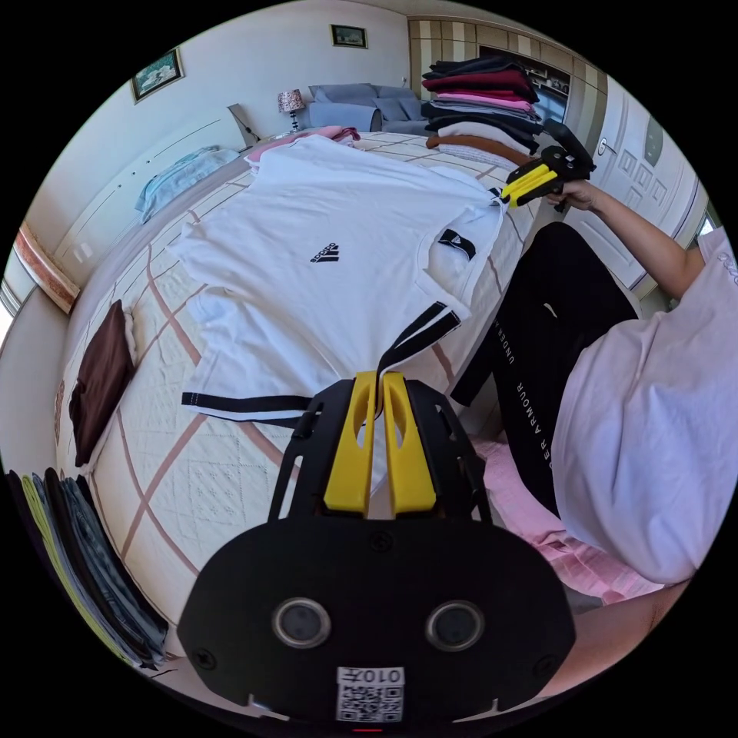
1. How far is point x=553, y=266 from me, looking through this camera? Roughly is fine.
roughly 41cm
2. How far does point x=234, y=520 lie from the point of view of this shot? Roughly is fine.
roughly 17cm
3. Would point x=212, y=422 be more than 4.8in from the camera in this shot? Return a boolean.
true
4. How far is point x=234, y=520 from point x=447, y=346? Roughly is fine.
roughly 33cm
